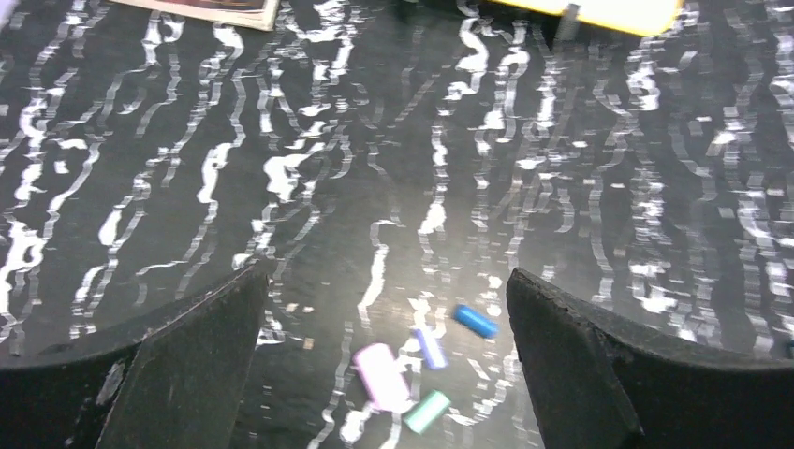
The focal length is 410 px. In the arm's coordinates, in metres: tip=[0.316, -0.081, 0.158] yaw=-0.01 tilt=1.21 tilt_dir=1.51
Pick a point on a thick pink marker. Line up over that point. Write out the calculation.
Thick pink marker: at (373, 359)
Where the gripper would land: (364, 322)
Gap right in the image ≈ 0.005 m
Gap up in the image ≈ -0.027 m
Image right, in the arm's axes = (cos(yaw), sin(yaw)) = (cos(-0.01), sin(-0.01)) = (1.000, -0.010)
Image up, in the arm's axes = (-sin(yaw), cos(yaw)) = (0.010, 1.000)
Move = gap right * image right + gap up * image up = 0.005 * (1.000, -0.010) + (-0.027) * (0.010, 1.000) = (0.005, -0.027) m
Target = tip + move = (0.316, -0.081) + (0.005, -0.027) = (0.321, -0.108) m
Distance to move = sqrt(0.005^2 + (-0.027)^2) = 0.027 m
Lined up before the move (within 0.02 m)? 0.027 >= 0.02, so no
